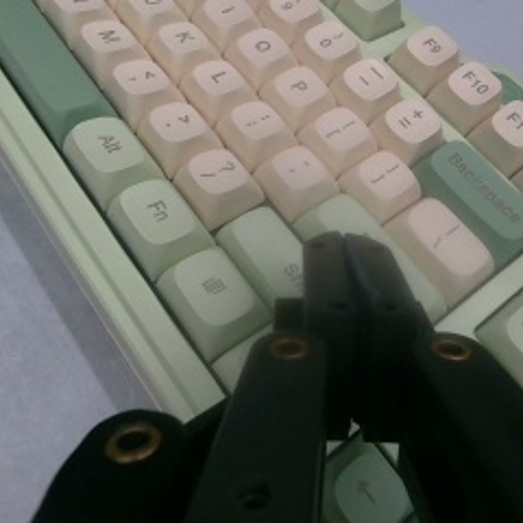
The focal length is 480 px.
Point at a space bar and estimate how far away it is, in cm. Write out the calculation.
Position in the image: (55, 88)
Edges: (9, 75), (60, 41)
Size in pixels = √((60 − 9)² + (75 − 41)²) = 61 px
Actual size ≈ 1.7 cm
Depth = focal length × actual size / size in pixels = 480 × 1.7 / 61 = 13.4 cm
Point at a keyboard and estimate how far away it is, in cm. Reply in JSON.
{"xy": [214, 129], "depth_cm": 13.2}
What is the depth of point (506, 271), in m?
0.127
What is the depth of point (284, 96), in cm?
13.7
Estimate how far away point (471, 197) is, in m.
0.127
